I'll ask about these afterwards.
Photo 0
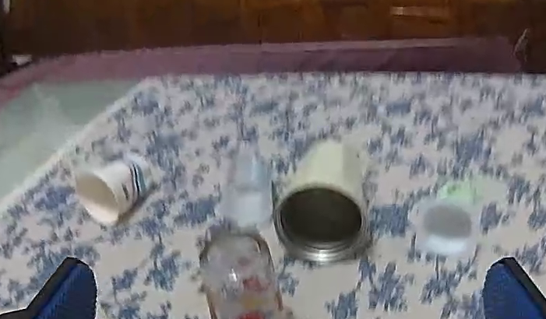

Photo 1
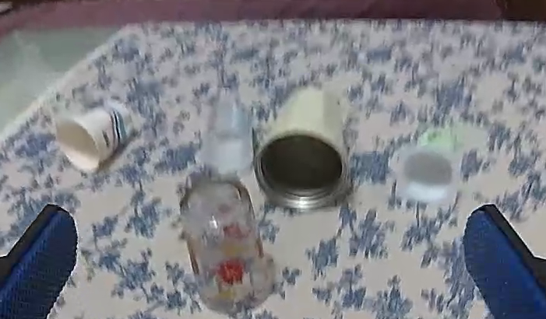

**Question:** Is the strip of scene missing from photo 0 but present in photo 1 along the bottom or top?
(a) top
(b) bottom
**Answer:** b

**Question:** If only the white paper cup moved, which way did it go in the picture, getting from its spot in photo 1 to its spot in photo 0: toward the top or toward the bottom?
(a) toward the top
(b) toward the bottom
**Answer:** b

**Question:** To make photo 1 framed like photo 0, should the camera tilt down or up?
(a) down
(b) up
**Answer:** b

